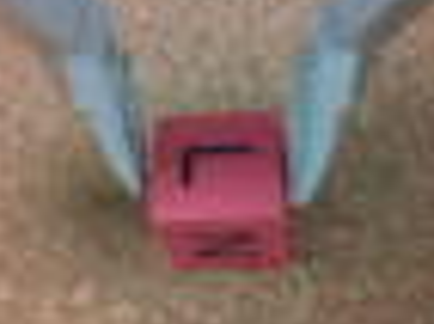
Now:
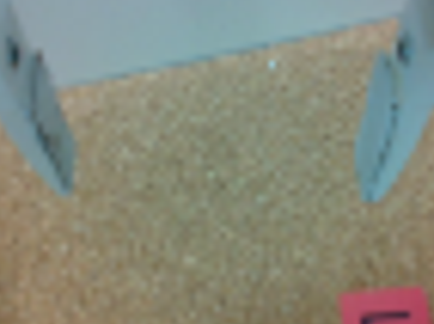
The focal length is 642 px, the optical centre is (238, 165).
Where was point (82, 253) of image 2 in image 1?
out of view
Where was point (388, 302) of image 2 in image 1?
[225, 131]
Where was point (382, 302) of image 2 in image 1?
[216, 131]
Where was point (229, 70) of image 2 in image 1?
out of view
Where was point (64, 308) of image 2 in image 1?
out of view
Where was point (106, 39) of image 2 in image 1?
out of view
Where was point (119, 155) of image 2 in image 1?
out of view
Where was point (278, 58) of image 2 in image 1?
out of view
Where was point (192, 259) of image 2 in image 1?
out of view
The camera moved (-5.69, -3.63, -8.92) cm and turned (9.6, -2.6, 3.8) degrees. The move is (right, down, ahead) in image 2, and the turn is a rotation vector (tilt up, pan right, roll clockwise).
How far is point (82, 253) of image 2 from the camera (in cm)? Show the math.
Match in image 1: out of view, so can't triangulate
Depth: about 35.6 cm
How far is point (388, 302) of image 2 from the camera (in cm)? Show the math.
Match in image 1: (225, 131)
Lens distortion: small
Without the rotation = (225, 131) rotated by (-9.6, 2.6, -3.8) degrees = (256, 239)
Parallax in x = 256 - 388 = -132 px
Pixels from centre = 256 - 238 = 18 px
Depth = (focal length * move right - pixels from centre * move ahead) / parallax = (642 * (-5.69) - 18 * (-8.92)) / (-132) = (-3652.98 - (-160.56)) / (-132) = -3492.42 / (-132) = 26.5 cm
